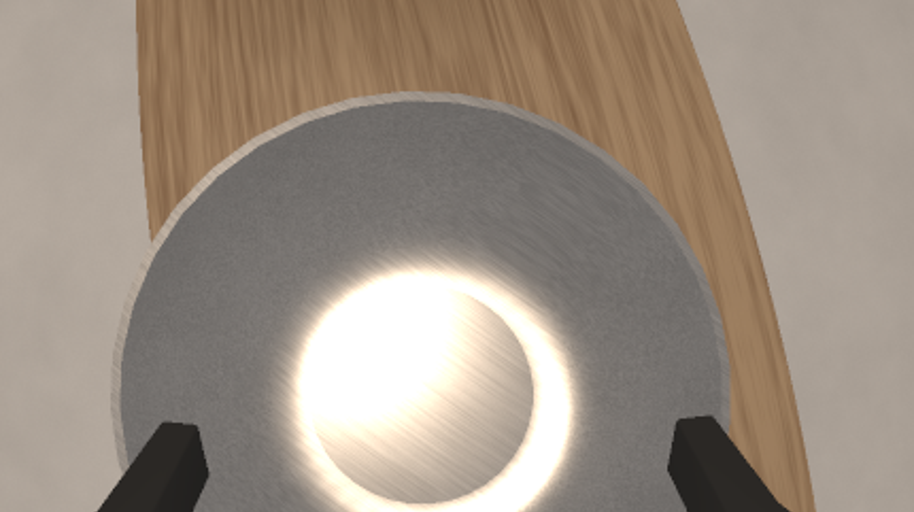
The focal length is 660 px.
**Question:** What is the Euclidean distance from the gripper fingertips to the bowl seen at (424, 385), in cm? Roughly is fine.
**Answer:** 9 cm

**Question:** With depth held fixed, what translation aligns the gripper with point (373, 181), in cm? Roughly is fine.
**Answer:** left by 2 cm, up by 3 cm

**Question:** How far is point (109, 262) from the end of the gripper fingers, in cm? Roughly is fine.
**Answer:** 15 cm

